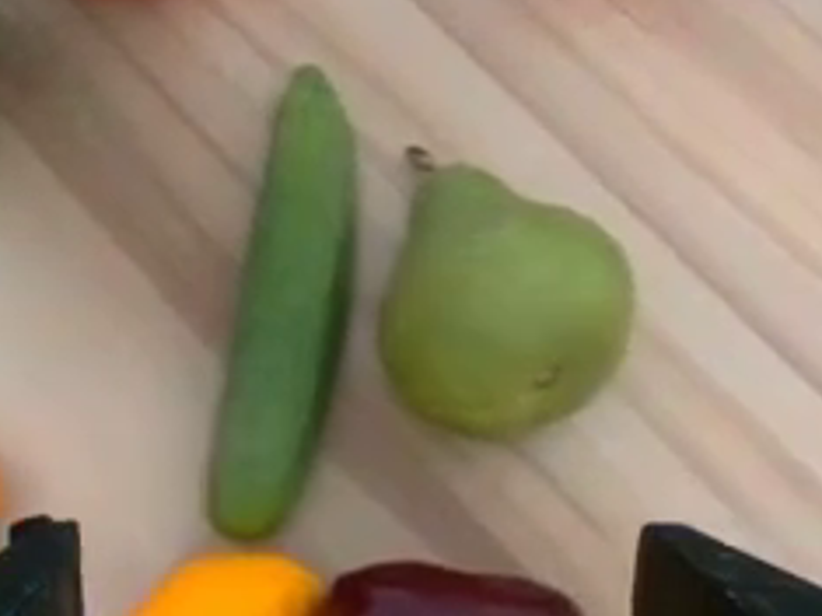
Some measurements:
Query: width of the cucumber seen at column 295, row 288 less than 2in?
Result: Yes
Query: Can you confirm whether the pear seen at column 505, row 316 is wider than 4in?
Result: No
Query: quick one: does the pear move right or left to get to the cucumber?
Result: Left
